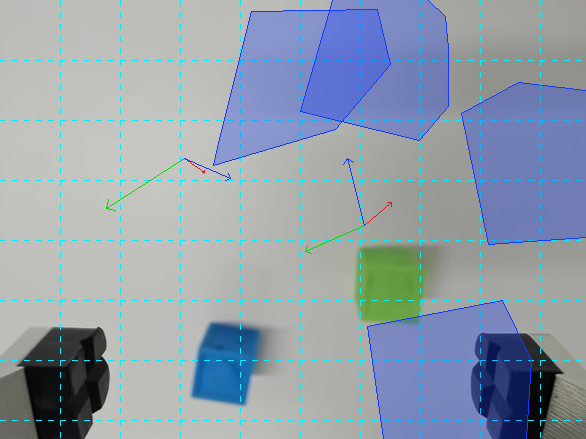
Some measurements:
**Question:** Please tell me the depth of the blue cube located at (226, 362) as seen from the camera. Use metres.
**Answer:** 0.450

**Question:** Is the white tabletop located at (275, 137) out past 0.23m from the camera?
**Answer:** yes

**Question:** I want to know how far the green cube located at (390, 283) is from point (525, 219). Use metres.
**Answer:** 0.152

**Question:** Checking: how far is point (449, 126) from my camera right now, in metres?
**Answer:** 0.434

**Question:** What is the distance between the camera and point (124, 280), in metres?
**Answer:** 0.477

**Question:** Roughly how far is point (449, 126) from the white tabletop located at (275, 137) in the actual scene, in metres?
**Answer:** 0.164

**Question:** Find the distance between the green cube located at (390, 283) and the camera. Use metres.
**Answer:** 0.425

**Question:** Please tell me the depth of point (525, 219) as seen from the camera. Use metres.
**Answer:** 0.453

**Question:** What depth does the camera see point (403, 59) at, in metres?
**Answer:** 0.420

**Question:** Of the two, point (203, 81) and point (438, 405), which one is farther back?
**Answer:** point (438, 405)

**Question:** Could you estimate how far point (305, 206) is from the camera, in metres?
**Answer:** 0.454

